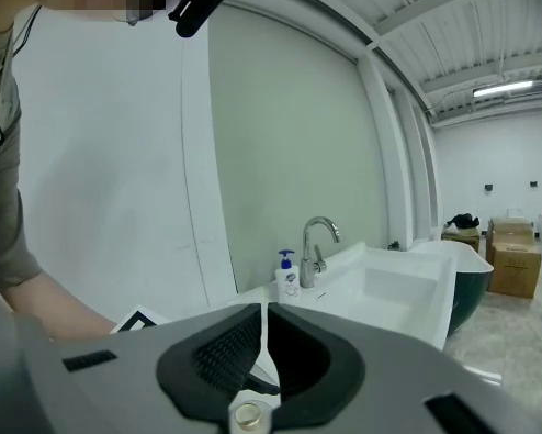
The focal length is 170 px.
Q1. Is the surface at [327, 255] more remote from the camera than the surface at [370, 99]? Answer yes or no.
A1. No

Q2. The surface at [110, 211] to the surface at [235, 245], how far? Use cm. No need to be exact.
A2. 44 centimeters

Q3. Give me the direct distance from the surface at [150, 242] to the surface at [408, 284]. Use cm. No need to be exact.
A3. 89 centimeters

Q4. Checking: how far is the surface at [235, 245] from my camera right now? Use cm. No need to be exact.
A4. 65 centimeters

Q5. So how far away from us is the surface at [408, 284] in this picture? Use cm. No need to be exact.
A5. 52 centimeters

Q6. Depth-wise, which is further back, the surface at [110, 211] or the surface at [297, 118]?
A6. The surface at [297, 118]

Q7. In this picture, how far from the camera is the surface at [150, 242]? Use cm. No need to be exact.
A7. 38 centimeters

